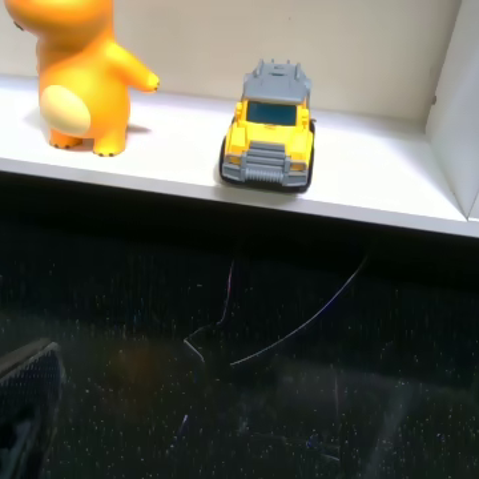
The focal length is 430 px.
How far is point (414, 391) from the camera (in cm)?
28.2
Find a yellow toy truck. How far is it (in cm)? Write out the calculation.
Location: (269, 141)
Edges: (233, 119), (314, 131)
Apparent span = √((314 - 233)² + (131 - 119)²) = 82 px
Real span ≈ 5.5 cm
Distance from the camera = focal length × real span / apparent span = 430 × 5.5 / 82 = 28.8 cm
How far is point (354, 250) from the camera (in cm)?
40.9
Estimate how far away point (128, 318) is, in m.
0.321
